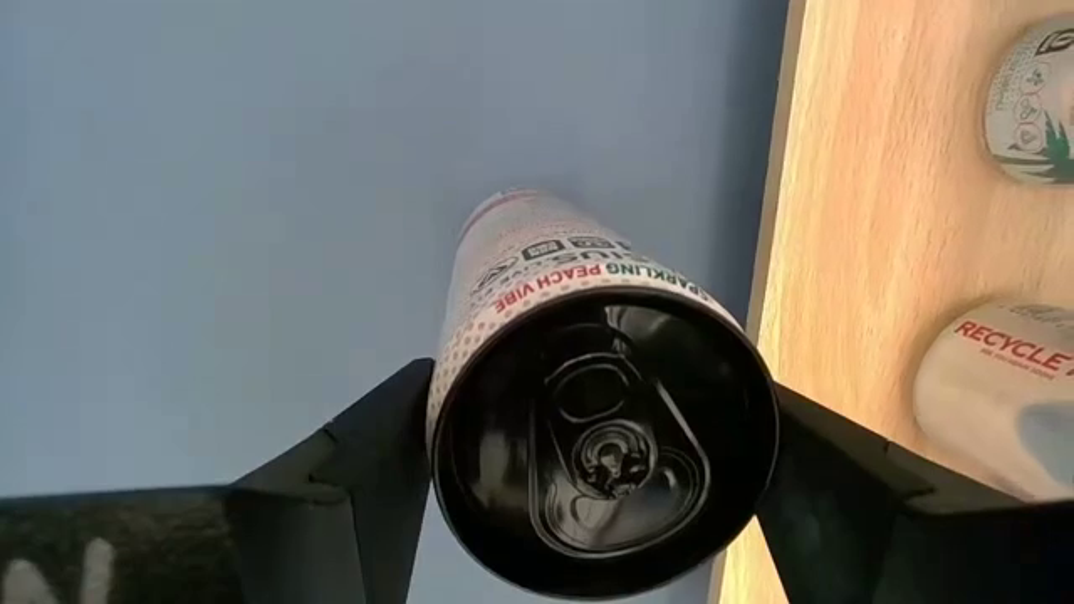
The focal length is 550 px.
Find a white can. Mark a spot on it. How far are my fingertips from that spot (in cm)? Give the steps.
Where the fingertips would meet: pixel (596, 397), depth ~ 10.9 cm
White can: pixel (994, 385), depth ~ 18.5 cm
Forward = object depth - fingertip depth = 18.5 - 10.9 = 7.6 cm
Right of the fingertips ~ 14.4 cm
Down from the fingertips ~ 0.9 cm
Total distance = sqrt(forward**2 + right**2 + down**2) = sqrt(7.6**2 + 14.4**2 + 0.9**2) = 16.3 cm
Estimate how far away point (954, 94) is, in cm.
18.6
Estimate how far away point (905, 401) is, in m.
0.218
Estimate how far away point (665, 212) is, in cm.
24.0
